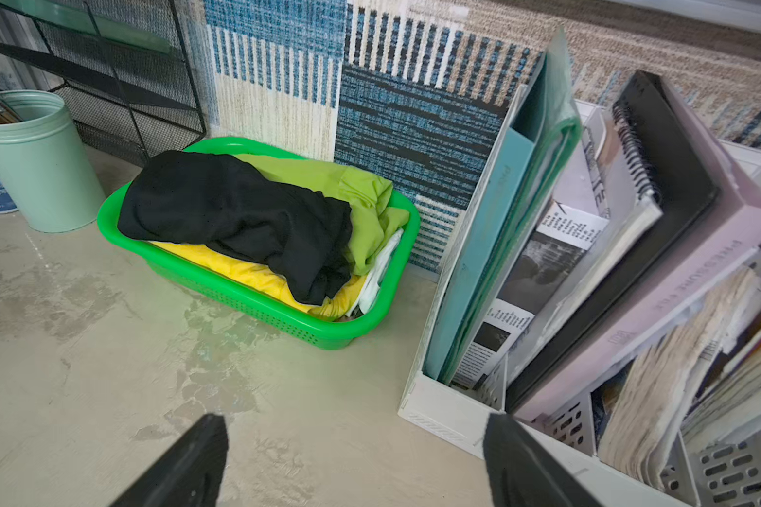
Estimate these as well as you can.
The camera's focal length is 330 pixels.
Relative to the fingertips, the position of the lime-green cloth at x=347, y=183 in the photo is higher.
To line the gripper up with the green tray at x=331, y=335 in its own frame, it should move 2.8 centimetres to the left and 13.0 centimetres down.
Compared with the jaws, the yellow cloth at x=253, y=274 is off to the left.
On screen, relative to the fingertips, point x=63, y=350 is higher.
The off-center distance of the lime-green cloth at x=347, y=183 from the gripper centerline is 1.7 centimetres to the left.
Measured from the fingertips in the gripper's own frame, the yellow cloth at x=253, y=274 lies 11.7 centimetres to the left, 9.7 centimetres down and 24.9 centimetres forward.
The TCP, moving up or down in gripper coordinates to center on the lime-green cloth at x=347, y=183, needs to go 3.9 centimetres down.
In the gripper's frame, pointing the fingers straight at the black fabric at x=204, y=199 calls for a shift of 17.2 centimetres to the left and 2.8 centimetres down.
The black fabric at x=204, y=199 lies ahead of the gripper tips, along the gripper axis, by 28.4 centimetres.
